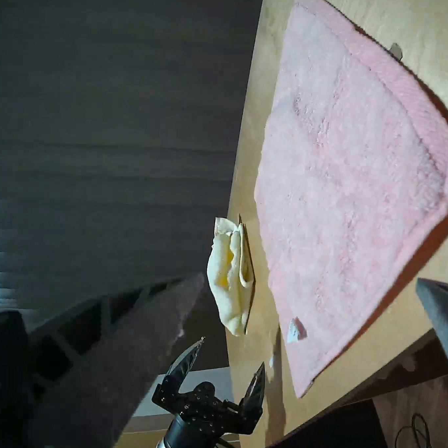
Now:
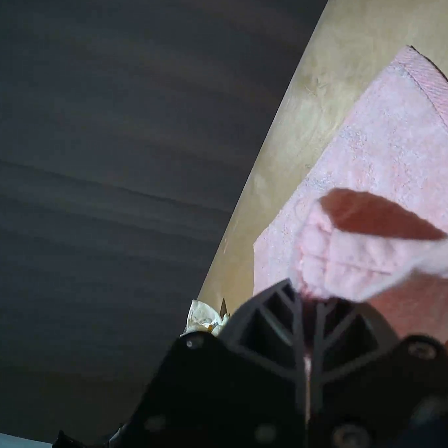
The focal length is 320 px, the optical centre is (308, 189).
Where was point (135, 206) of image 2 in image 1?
[167, 162]
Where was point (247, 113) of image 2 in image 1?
[245, 61]
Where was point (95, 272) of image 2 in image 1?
[146, 226]
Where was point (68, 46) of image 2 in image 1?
[78, 36]
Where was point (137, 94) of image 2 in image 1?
[146, 64]
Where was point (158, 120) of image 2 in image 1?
[169, 83]
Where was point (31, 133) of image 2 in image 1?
[65, 116]
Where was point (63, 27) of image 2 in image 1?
[69, 20]
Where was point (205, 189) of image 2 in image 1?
[224, 136]
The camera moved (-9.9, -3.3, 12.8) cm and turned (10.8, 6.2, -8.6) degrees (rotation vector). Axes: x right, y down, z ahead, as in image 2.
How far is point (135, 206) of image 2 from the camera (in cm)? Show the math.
Match in image 1: (167, 162)
Lens distortion: too large to triangulate
Depth by eye ≈ 120.2 cm
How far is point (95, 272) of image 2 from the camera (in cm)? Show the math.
Match in image 1: (146, 226)
Lens distortion: too large to triangulate
Depth by eye ≈ 134.3 cm
